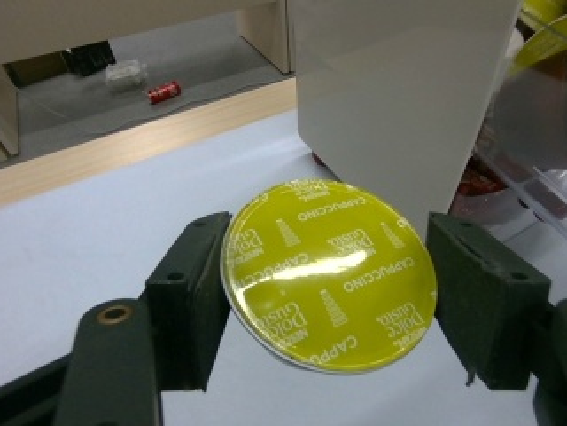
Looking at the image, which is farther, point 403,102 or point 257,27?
point 257,27

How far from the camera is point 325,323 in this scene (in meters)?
0.08

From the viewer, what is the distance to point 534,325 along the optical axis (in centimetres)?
6.9

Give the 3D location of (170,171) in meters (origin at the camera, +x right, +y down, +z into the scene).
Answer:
(-0.097, -0.036, 0.335)

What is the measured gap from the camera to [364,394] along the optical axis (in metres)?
0.20

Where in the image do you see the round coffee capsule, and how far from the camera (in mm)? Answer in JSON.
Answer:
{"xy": [328, 272], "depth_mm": 89}

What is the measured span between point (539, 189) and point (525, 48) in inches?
2.12

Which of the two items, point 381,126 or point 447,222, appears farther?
point 381,126

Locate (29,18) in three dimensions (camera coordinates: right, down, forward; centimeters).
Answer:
(-83.7, -63.9, 128.9)

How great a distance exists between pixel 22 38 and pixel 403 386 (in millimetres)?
1610

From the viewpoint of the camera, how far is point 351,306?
8.5 centimetres

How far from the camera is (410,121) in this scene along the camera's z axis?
0.622 feet

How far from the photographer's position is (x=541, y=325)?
2.68 inches

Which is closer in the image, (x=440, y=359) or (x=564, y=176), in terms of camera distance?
(x=564, y=176)

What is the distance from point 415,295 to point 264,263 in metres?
0.04

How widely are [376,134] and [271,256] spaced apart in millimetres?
152

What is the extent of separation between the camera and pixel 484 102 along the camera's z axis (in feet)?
0.48

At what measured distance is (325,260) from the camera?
0.296 feet
